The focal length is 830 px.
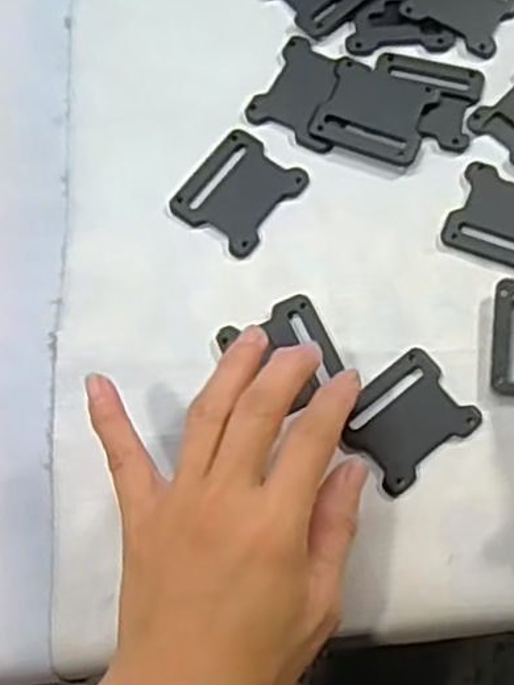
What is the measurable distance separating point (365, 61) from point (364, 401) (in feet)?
0.551

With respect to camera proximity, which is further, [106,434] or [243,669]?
[106,434]

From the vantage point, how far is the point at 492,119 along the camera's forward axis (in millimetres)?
385

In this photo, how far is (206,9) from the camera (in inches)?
16.93

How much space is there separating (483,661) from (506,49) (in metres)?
0.308

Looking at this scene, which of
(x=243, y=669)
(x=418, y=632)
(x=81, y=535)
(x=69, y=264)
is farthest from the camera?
(x=69, y=264)

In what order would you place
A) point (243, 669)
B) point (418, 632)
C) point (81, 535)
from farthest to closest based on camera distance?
point (81, 535), point (418, 632), point (243, 669)

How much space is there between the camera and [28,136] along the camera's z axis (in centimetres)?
41.5

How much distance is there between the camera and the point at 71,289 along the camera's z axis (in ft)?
1.258

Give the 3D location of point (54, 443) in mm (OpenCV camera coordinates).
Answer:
(-83, 43, 359)

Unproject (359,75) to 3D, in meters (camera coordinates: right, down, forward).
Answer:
(0.049, -0.125, 0.400)

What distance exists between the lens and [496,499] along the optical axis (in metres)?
0.325

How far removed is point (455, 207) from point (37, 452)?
0.687 ft

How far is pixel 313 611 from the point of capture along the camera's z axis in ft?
0.920

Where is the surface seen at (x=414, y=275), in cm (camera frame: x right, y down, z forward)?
(7.0, -2.9, 36.4)

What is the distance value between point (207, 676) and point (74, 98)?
11.03 inches

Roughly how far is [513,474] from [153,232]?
0.191m

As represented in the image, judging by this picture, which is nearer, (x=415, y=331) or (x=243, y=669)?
(x=243, y=669)

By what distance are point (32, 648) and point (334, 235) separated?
0.700 feet

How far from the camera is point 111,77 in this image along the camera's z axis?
42.1 cm

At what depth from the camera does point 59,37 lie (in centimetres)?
43.4

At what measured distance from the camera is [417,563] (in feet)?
1.054
